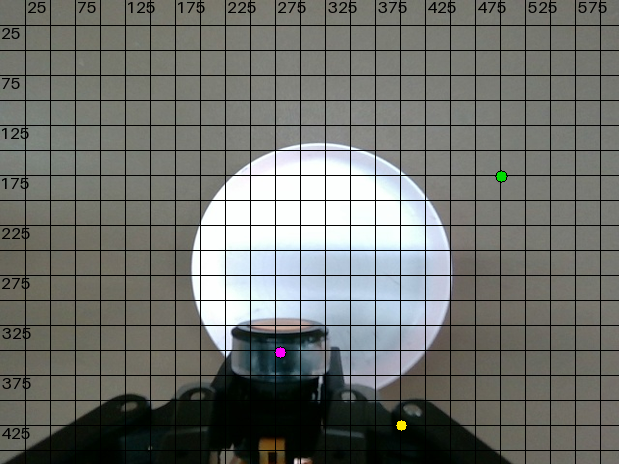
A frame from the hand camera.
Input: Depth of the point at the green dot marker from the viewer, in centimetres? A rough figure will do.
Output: 26
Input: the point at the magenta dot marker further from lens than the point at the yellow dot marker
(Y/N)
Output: Y
